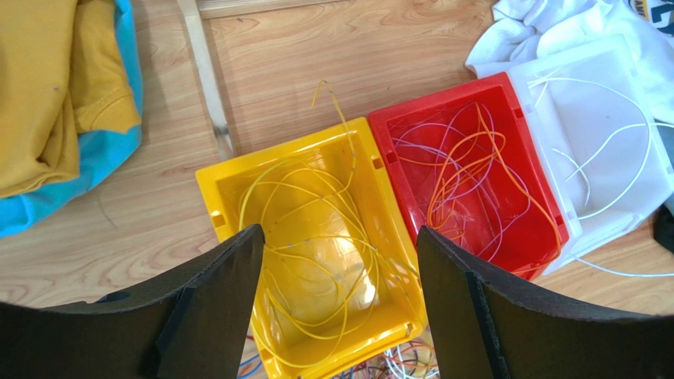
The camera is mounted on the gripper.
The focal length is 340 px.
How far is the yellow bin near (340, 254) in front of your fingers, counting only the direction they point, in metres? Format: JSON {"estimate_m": 0.072}
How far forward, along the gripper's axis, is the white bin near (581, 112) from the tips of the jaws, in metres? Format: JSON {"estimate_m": 0.197}
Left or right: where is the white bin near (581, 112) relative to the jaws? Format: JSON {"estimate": "right"}
